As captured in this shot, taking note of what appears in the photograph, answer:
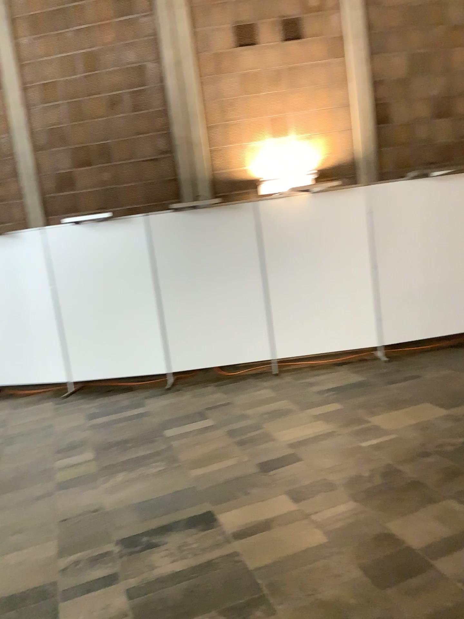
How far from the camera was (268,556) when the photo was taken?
2.61m

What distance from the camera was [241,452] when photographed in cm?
387

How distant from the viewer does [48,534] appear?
310 centimetres

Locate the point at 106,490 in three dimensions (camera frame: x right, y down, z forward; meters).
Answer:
(-0.86, 1.30, 3.54)

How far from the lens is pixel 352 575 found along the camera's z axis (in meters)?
2.39

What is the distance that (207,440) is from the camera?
4.20m

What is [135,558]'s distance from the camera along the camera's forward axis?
2.73m

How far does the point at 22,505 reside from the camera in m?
3.50

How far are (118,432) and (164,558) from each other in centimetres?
204

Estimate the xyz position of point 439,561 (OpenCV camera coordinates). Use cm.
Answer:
(98, 122, 240)

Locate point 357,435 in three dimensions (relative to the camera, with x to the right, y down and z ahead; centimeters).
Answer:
(96, 101, 387)

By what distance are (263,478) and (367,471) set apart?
68 cm

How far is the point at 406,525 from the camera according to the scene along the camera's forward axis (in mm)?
2703

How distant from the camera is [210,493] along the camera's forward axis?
331 cm
